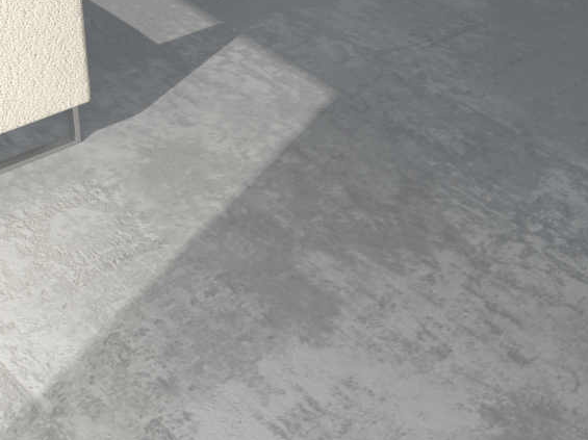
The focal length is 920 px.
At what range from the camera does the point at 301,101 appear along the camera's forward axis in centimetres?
281

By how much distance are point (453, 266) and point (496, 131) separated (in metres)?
0.65

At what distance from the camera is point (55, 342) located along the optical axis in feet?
6.60

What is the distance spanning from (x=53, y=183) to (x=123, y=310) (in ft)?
1.68

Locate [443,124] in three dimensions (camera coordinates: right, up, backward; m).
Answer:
(0.45, 0.29, -2.76)

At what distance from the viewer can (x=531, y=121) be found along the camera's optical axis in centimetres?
280

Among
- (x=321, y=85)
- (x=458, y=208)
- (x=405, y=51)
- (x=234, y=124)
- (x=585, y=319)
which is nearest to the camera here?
(x=585, y=319)

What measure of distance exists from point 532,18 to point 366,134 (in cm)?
107

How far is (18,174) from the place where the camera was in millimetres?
2455

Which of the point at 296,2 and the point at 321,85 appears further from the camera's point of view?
the point at 296,2

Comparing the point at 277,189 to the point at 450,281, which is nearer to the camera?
the point at 450,281

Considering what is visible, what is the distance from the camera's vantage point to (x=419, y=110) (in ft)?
9.21

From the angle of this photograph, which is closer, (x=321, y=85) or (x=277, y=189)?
(x=277, y=189)

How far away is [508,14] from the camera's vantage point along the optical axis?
337 centimetres

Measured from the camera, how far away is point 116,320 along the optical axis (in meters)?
2.07

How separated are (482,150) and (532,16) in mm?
967

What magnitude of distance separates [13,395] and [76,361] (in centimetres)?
14

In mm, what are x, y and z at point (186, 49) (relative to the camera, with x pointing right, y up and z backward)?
(-348, 556, -3018)

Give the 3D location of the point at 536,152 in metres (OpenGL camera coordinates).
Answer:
(0.71, 0.20, -2.67)

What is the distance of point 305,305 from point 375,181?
523 mm

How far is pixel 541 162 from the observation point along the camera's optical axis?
263cm

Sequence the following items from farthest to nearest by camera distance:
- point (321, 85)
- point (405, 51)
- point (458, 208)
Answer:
point (405, 51)
point (321, 85)
point (458, 208)

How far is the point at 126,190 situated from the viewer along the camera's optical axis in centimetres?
242
